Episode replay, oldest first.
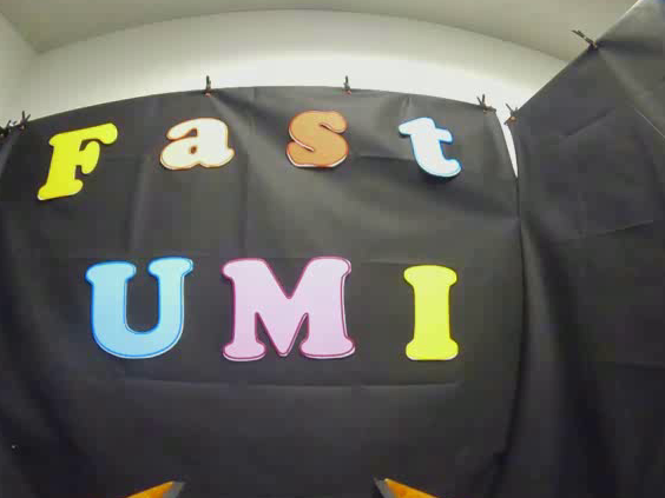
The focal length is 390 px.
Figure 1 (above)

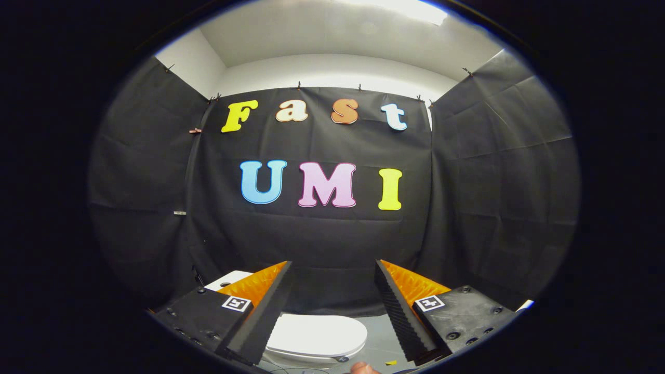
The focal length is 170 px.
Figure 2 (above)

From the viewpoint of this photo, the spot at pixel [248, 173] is 96.6 cm away.
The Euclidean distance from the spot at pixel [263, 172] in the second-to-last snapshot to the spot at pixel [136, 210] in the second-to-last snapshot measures 39.6 cm.
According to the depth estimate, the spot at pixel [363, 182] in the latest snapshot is 106.0 cm from the camera.
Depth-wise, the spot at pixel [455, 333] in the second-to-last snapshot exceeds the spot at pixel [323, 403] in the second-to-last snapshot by 14.7 cm.
